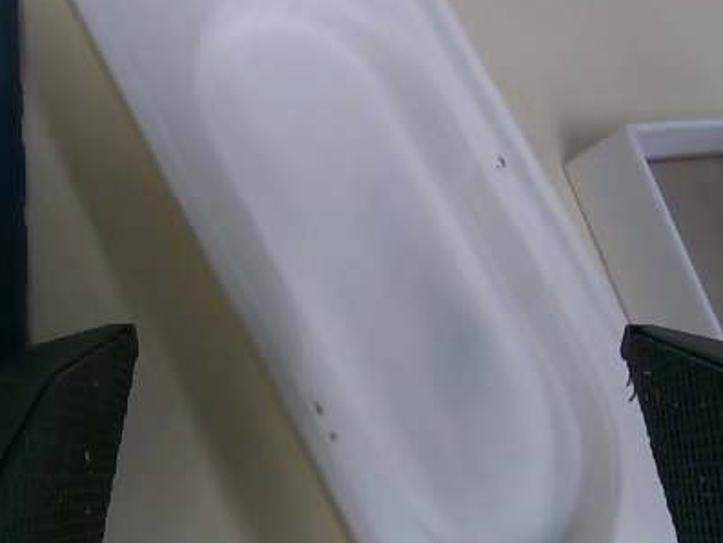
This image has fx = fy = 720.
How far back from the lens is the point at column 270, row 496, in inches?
4.6
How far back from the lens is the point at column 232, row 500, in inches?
4.5
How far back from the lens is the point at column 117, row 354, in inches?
3.6
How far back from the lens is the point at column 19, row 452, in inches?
2.4
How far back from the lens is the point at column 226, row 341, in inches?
4.9
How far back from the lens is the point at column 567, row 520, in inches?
5.9
